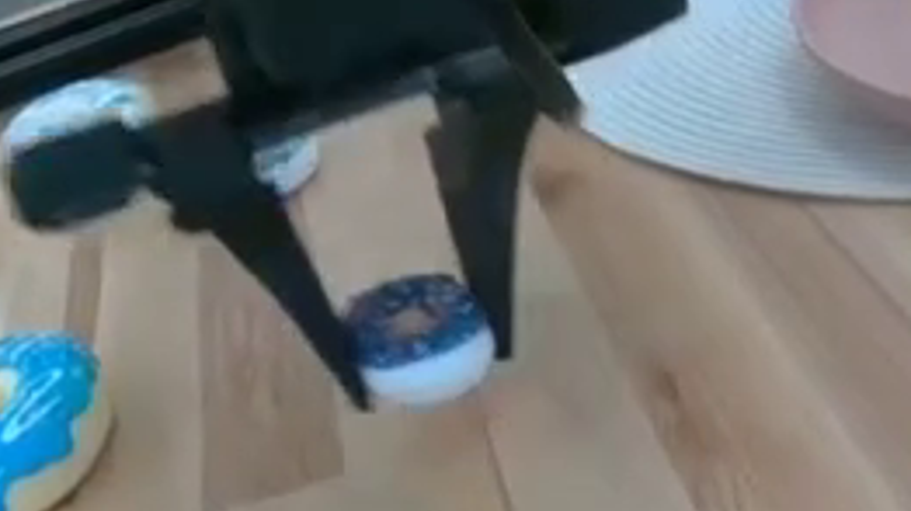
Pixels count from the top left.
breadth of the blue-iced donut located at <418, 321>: 4cm.
